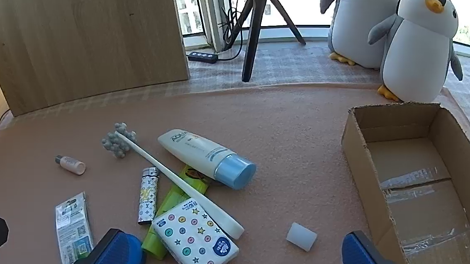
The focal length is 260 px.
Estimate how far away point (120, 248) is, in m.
0.095
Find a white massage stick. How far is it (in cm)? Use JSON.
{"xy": [225, 221], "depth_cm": 25.7}
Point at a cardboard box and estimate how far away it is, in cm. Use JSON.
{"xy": [434, 209], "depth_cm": 24.3}
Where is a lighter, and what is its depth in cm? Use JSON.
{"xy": [151, 174], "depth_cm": 32.6}
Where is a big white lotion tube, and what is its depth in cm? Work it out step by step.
Location: (208, 157)
Edges: (198, 170), (213, 141)
Apparent size = √((213 − 198)² + (170 − 141)²) = 33 px
Physical size ≈ 4.1 cm
Distance = focal length × physical size ÷ apparent size = 260 × 4.1 ÷ 33 = 32.3 cm
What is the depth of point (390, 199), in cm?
26.4
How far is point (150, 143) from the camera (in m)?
0.376
